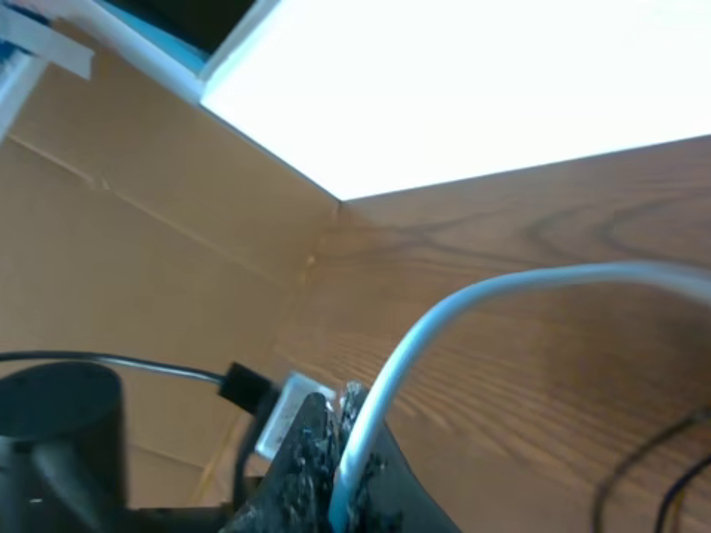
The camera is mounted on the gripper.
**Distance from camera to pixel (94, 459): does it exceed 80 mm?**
yes

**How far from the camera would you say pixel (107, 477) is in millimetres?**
190 mm

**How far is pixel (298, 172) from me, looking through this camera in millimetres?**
993 mm

